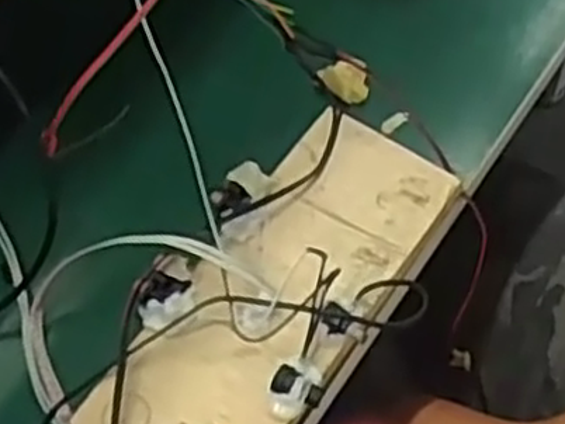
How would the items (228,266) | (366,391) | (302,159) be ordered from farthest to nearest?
(366,391)
(302,159)
(228,266)

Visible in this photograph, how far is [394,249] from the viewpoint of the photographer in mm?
459

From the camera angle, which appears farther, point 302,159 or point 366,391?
point 366,391

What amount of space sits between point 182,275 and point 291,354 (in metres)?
0.062

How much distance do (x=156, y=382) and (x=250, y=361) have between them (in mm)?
42

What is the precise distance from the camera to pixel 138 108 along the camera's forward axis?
52.8 centimetres

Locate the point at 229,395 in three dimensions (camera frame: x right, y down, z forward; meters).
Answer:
(-0.023, 0.081, 0.431)

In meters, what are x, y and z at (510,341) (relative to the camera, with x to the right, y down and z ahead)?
(0.139, 0.079, 0.584)

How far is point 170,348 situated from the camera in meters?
0.443

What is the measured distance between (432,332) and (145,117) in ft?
0.739

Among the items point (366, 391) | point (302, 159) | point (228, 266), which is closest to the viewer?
point (228, 266)

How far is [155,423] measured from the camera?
429 mm

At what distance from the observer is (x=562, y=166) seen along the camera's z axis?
1.261 m

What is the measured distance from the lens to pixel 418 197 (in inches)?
18.57

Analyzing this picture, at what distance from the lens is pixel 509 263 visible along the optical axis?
24.44 inches

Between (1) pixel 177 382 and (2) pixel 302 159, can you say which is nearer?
(1) pixel 177 382

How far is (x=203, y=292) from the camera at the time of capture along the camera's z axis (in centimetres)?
45.2

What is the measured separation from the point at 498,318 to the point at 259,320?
210 millimetres

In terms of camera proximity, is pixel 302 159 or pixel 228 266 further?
pixel 302 159

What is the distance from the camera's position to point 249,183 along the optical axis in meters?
0.468

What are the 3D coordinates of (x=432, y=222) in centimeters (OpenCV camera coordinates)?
(7.2, 0.5, 46.6)

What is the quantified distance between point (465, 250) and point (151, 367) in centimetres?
23.7

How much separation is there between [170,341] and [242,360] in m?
0.034
